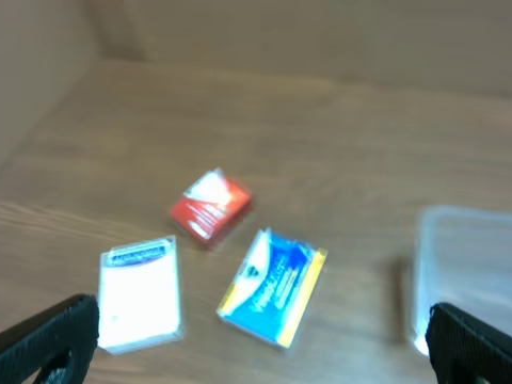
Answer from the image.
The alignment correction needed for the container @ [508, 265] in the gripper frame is 297 mm to the right and 188 mm down.
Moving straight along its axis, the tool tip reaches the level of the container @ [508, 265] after 263 mm.
